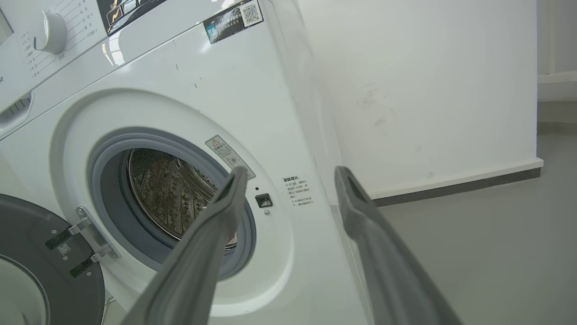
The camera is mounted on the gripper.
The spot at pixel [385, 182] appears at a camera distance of 931 mm.
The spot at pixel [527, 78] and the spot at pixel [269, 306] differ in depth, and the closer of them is the spot at pixel [269, 306].
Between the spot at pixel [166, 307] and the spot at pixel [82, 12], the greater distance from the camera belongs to the spot at pixel [82, 12].
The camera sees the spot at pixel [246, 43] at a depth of 244 mm.
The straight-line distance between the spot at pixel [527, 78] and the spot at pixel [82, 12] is 1120 mm.
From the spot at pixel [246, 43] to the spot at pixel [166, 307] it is 252 mm.
